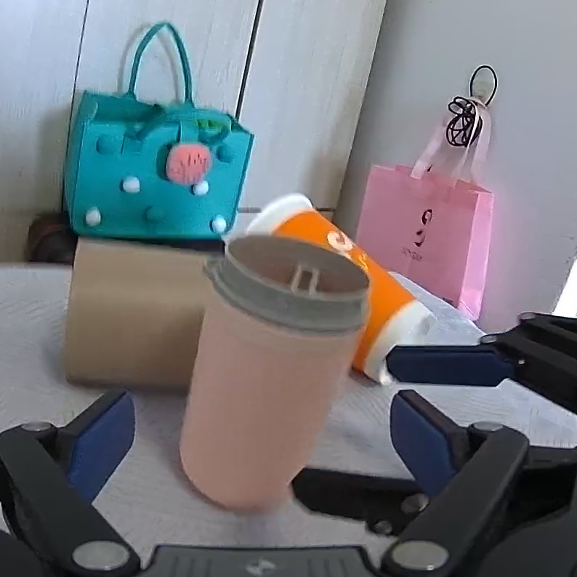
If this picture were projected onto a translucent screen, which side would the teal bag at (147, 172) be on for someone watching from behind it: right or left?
Right.
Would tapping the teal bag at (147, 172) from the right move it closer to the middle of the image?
No.
